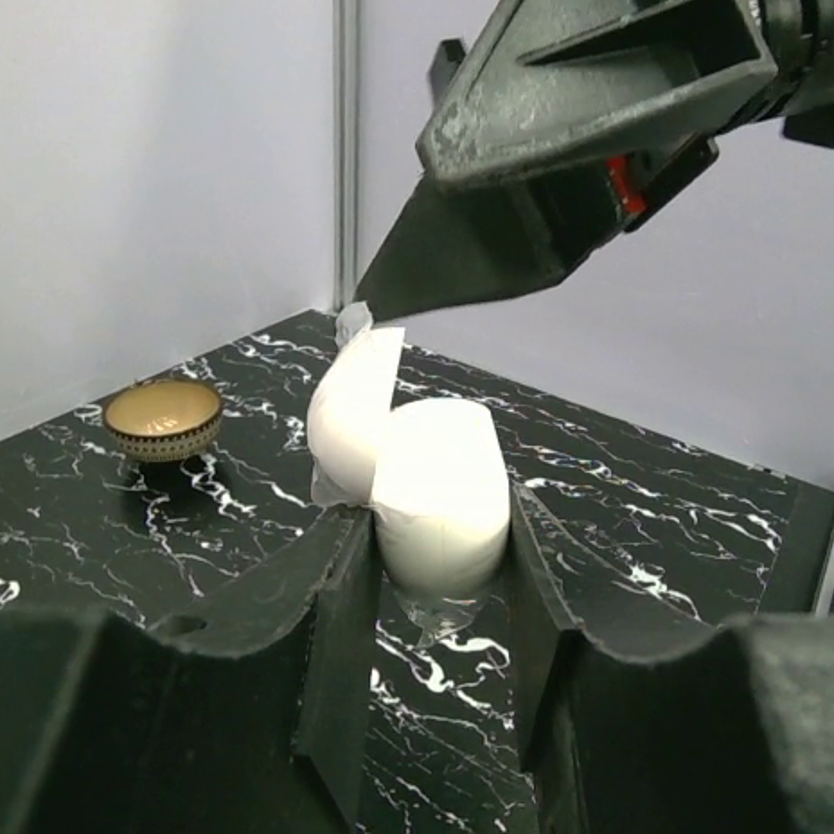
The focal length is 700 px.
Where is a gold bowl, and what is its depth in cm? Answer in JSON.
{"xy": [164, 419], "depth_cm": 70.1}
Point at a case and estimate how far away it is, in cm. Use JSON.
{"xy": [412, 484], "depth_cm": 11.8}
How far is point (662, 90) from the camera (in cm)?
16.4
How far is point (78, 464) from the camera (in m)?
0.69
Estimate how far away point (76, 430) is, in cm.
73.6
